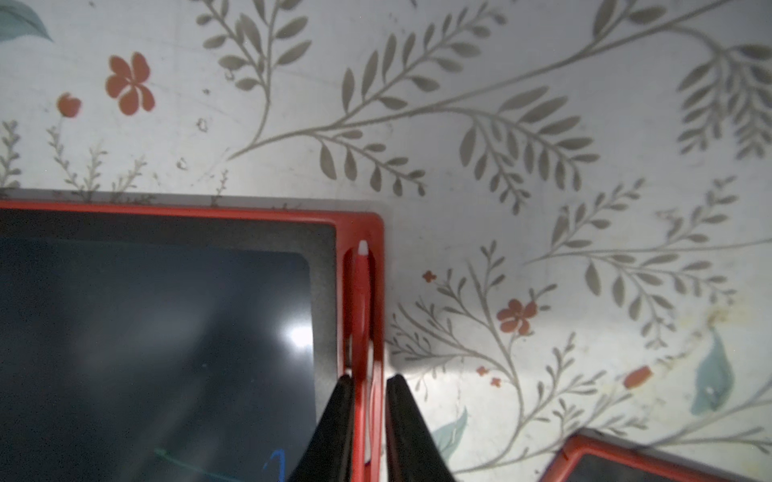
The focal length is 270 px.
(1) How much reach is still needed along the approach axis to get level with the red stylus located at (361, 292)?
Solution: Around 0.9 centimeters
